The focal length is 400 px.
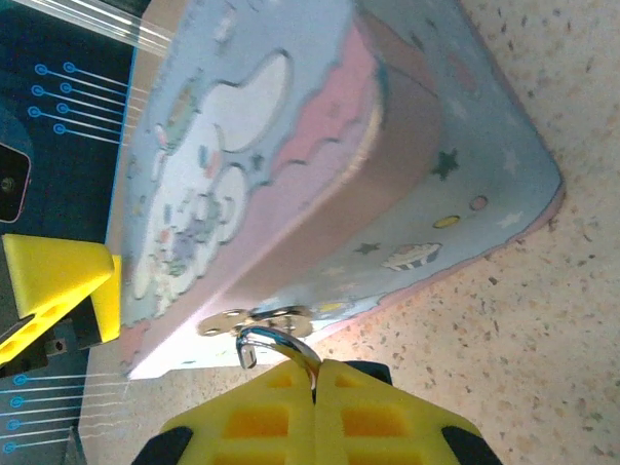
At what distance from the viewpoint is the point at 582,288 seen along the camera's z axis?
10.2 cm

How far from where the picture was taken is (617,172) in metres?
0.099

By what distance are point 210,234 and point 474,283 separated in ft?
0.270

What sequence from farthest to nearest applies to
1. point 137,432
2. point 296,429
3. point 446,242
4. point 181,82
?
point 137,432 → point 181,82 → point 446,242 → point 296,429

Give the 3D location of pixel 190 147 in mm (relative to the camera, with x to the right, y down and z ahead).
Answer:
(-40, -29, 135)

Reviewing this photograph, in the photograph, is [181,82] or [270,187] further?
[181,82]

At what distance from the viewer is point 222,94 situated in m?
0.116

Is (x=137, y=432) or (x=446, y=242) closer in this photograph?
(x=446, y=242)

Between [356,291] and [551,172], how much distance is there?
6.2 cm

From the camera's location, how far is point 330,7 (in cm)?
7.7

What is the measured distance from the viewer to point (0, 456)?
25.60 inches

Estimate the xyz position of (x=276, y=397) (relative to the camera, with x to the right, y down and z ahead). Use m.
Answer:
(-0.006, 0.031, 0.074)

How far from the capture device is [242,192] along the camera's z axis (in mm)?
97

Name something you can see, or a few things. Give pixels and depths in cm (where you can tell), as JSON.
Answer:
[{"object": "pale blue cartoon tin", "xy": [317, 157], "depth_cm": 7.4}, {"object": "brassy hasp", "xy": [256, 322]}]

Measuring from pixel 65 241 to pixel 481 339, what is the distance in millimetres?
168

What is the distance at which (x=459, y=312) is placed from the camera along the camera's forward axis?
0.424 feet

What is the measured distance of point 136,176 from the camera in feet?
0.647

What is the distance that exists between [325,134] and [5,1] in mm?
845
